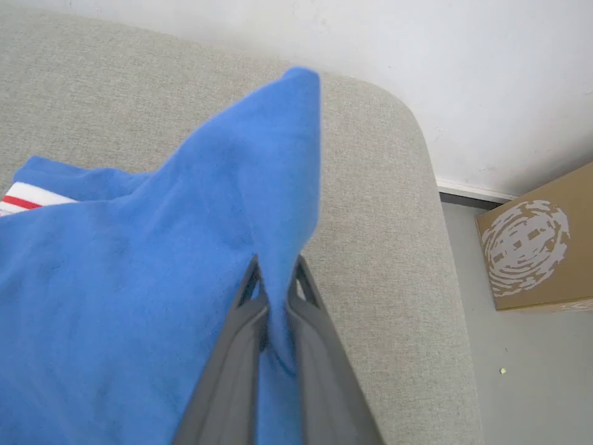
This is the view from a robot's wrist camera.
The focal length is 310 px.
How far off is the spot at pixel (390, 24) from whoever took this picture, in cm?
38.9 centimetres

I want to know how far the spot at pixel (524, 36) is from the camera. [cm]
39.4 centimetres

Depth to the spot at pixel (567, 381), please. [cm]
70.3 centimetres

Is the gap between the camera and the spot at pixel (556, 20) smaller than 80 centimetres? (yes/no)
yes

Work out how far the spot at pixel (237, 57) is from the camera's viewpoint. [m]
0.315 metres

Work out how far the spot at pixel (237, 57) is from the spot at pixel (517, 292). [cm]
73.4 centimetres

